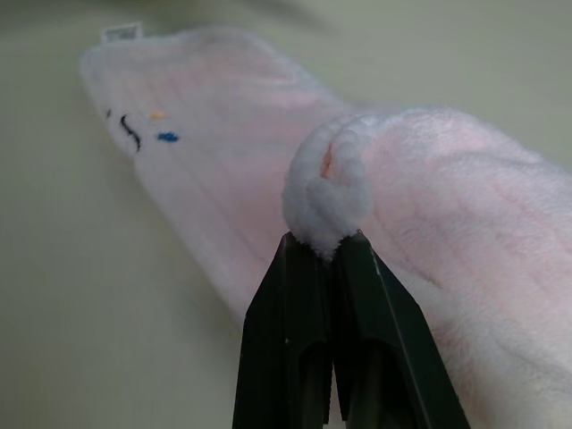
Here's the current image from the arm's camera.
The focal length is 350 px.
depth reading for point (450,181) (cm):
11
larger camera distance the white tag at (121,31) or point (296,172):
white tag at (121,31)
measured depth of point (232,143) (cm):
17
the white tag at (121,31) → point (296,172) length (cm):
23
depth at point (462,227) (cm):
11
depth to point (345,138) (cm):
9
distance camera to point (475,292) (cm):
9
